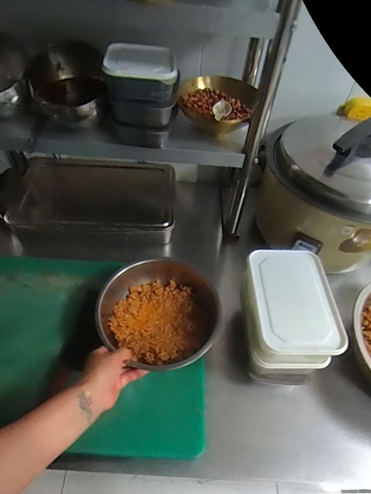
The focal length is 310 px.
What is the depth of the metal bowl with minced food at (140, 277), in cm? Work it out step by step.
Edges: (94, 314), (221, 314)
True size ≈ 27.0 cm
Size in pixels = 221 - 94 = 127 px
Distance from the camera = focal length * true size / size in pixels = 310 * 27.0 / 127 = 65.9 cm
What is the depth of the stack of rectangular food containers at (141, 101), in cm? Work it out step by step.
Edges: (142, 44), (142, 147)
True size ≈ 20.9 cm
Size in pixels = 147 - 44 = 103 px
Distance from the camera = focal length * true size / size in pixels = 310 * 20.9 / 103 = 62.9 cm
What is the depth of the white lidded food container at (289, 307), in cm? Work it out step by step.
Edges: (296, 250), (296, 365)
True size ≈ 22.0 cm
Size in pixels = 365 - 250 = 115 px
Distance from the camera = focal length * true size / size in pixels = 310 * 22.0 / 115 = 59.3 cm
